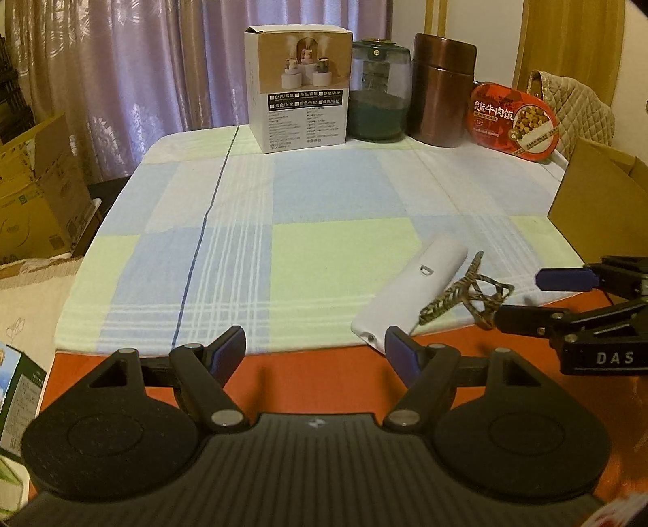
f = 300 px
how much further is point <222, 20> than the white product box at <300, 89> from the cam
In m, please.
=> The depth offset of point <222, 20> relative to the white product box at <300, 89> is 0.535 meters.
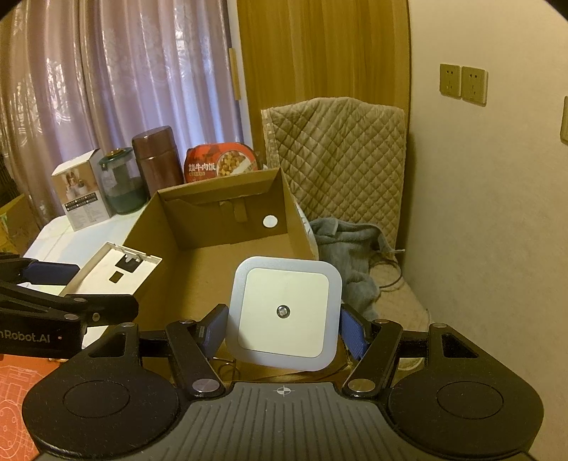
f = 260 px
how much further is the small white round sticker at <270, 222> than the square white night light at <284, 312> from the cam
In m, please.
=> The depth offset of the small white round sticker at <270, 222> relative to the square white night light at <284, 312> is 0.342 meters.
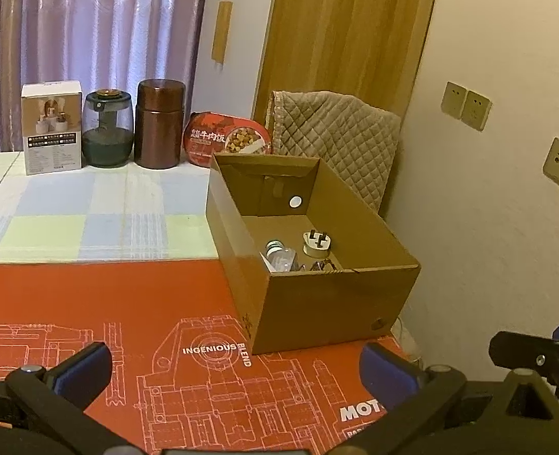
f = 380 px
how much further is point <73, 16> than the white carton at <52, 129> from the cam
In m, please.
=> The depth offset of point <73, 16> relative to the white carton at <52, 129> is 0.598 meters.
